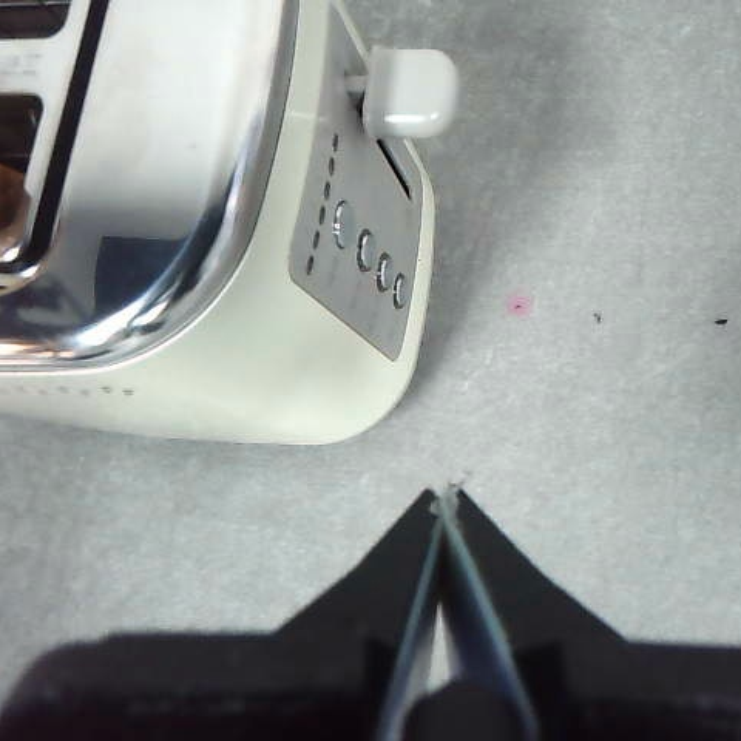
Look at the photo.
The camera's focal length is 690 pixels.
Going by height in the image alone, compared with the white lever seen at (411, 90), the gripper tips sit lower.
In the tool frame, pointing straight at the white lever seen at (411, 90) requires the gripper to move up.
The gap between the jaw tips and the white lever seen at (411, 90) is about 5.4 in.
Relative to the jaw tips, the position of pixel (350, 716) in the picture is lower.
